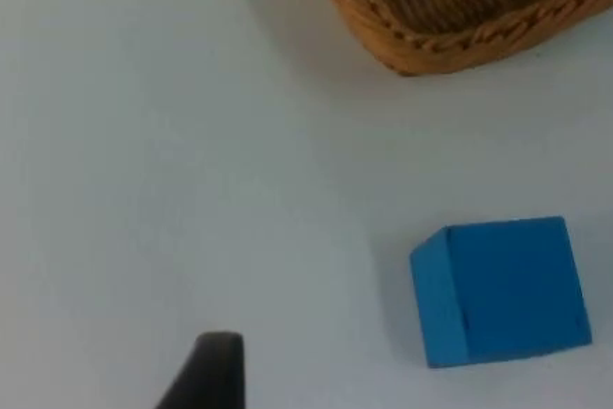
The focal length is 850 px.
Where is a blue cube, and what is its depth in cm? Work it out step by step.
Position in the image: (500, 288)
Endpoints: (418, 304), (578, 277)
Apparent span = sqrt((578 - 418)^2 + (304 - 277)^2) = 162 px
Actual span: about 6.4 cm
Depth = focal length * actual span / apparent span = 850 * 6.4 / 162 = 33.6 cm
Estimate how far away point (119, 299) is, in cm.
35.0
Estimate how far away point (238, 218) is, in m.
0.367
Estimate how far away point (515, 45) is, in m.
0.337
